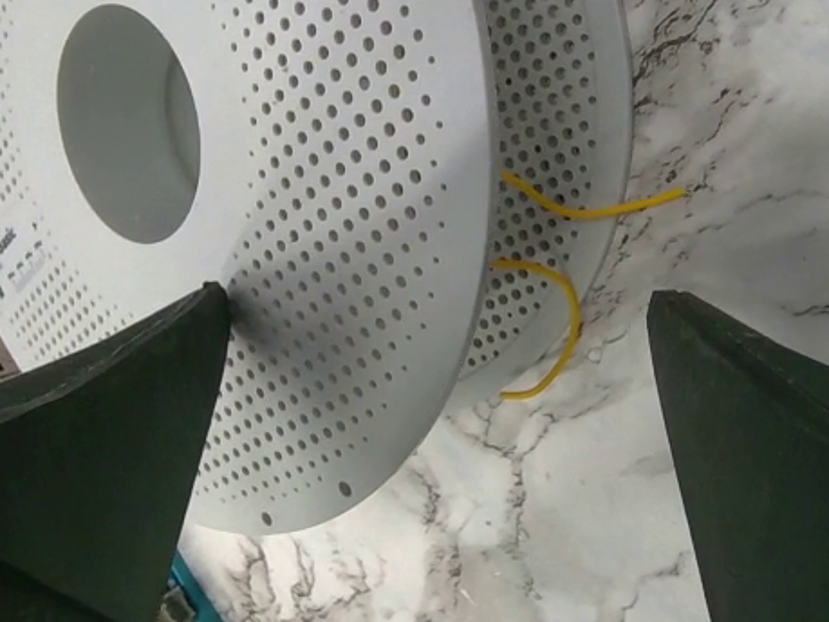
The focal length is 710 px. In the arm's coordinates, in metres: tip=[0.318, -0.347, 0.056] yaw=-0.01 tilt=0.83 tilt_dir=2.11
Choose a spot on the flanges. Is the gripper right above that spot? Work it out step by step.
Flanges: at (549, 317)
Going straight down, the gripper lands at: (447, 311)
Gap right in the image ≈ 0.003 m
Gap up in the image ≈ -0.014 m
Image right, in the arm's axes = (cos(yaw), sin(yaw)) = (cos(-0.01), sin(-0.01)) = (1.000, -0.010)
Image up, in the arm's axes = (-sin(yaw), cos(yaw)) = (0.010, 1.000)
Move = gap right × image right + gap up × image up = 0.003 × (1.000, -0.010) + (-0.014) × (0.010, 1.000) = (0.003, -0.014) m
New position = tip + move = (0.318, -0.347) + (0.003, -0.014) = (0.321, -0.361) m
Distance to move = √(0.003² + (-0.014)²) = 0.014 m
Lined up (within 0.02 m)? 0.014 < 0.02, so yes
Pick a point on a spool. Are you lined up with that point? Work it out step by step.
Spool: at (257, 125)
Going straight down, the gripper lands at: (447, 311)
Gap right in the image ≈ -0.028 m
Gap up in the image ≈ 0.040 m
Image right, in the arm's axes = (cos(yaw), sin(yaw)) = (cos(-0.01), sin(-0.01)) = (1.000, -0.010)
Image up, in the arm's axes = (-sin(yaw), cos(yaw)) = (0.010, 1.000)
Move = gap right × image right + gap up × image up = -0.028 × (1.000, -0.010) + 0.040 × (0.010, 1.000) = (-0.028, 0.040) m
New position = tip + move = (0.318, -0.347) + (-0.028, 0.040) = (0.290, -0.307) m
Distance to move = √((-0.028)² + 0.040²) = 0.049 m
Lined up (within 0.02 m)? 0.049 ≥ 0.02, so no
